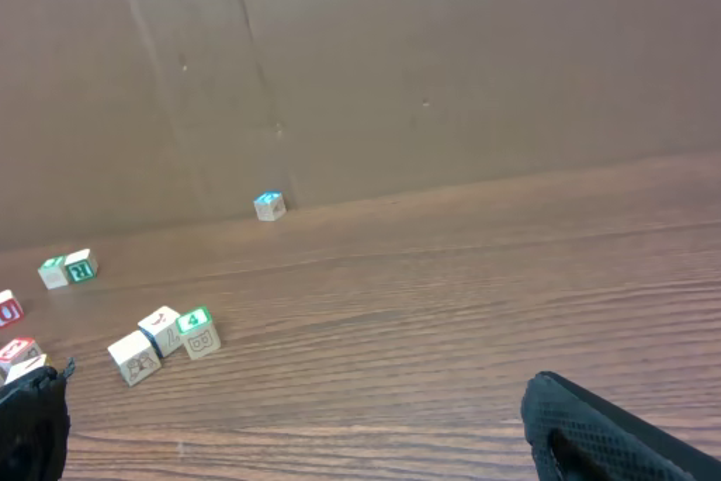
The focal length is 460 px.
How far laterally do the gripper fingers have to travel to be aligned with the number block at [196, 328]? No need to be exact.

0.10 m left, approximately.

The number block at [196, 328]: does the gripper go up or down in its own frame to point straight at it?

Move the gripper down.

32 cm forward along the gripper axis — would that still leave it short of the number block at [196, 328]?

no

